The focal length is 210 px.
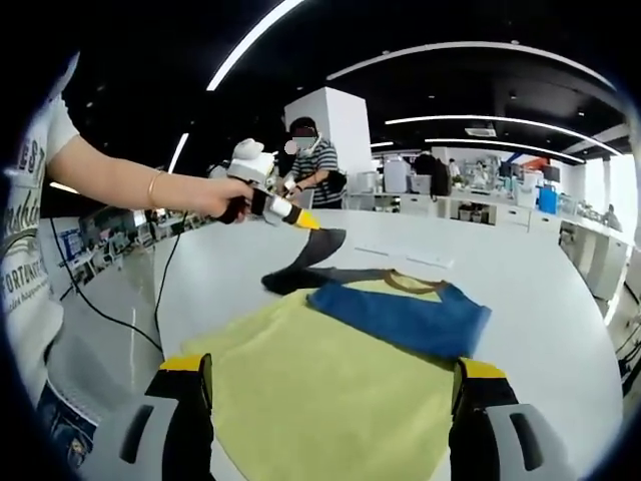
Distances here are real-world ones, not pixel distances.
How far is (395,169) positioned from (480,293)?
2334mm

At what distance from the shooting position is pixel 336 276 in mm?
475

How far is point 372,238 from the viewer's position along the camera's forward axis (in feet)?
2.348

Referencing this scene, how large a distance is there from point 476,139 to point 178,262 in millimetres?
6500

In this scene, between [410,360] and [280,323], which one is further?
[280,323]

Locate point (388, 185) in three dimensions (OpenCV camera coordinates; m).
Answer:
(0.729, -0.910, 2.447)

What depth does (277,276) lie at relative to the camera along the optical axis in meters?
0.509

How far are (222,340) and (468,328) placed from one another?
1.226 ft

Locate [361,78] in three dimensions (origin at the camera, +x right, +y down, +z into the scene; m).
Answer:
(0.508, -2.890, 2.445)

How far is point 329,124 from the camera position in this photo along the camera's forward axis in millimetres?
2578

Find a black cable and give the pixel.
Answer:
(108,318)

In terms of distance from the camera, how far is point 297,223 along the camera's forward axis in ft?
1.110

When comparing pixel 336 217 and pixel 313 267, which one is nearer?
pixel 313 267

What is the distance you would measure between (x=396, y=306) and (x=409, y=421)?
0.670 feet

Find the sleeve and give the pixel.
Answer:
[321,246]

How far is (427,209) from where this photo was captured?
2.143 m

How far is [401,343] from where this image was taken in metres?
0.257

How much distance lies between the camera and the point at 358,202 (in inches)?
114.87
